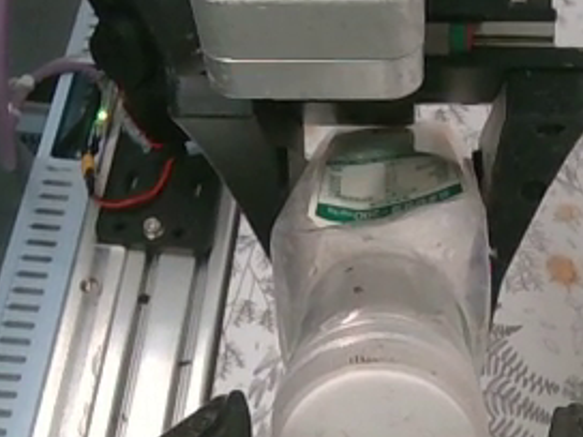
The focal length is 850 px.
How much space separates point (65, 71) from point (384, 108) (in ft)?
1.338

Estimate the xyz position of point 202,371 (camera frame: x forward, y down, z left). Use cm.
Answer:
(49.5, 8.9, 5.1)

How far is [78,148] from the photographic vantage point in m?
0.578

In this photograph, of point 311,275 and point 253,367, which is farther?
point 253,367

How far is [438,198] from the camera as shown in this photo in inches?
8.94

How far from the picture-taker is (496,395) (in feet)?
1.592

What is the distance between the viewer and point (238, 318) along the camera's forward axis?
0.512 m

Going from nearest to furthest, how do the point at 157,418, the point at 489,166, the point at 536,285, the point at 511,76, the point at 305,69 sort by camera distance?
the point at 305,69 → the point at 511,76 → the point at 489,166 → the point at 157,418 → the point at 536,285

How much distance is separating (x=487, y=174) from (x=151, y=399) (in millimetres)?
302

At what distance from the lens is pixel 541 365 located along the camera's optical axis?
19.50 inches

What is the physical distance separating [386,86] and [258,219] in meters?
0.103

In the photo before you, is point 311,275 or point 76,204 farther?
point 76,204

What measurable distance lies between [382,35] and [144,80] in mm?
357

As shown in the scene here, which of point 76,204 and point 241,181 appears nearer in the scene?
point 241,181

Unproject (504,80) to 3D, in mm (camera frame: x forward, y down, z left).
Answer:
(207, -34, -52)

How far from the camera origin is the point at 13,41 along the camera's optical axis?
0.625 m

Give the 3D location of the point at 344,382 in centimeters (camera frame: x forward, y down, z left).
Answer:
(14.4, 2.8, -0.9)

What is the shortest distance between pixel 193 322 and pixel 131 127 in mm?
138

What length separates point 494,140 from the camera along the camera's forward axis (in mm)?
231

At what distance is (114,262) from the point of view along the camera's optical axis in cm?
53.2

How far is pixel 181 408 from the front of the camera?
48.4 cm

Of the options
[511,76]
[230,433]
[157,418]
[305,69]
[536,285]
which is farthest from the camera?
[536,285]

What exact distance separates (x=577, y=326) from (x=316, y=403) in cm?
40.5
